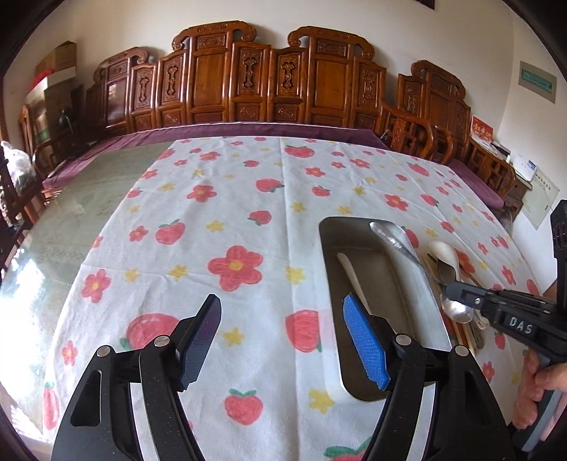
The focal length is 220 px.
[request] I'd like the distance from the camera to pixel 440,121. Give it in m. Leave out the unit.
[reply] 1.057
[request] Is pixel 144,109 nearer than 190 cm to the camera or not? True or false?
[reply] True
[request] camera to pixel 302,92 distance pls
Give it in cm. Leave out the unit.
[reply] 103.3
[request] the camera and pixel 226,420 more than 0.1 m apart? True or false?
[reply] True
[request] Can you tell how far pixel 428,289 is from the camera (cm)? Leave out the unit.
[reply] 19.7
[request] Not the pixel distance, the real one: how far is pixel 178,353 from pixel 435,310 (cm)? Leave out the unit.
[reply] 23.0
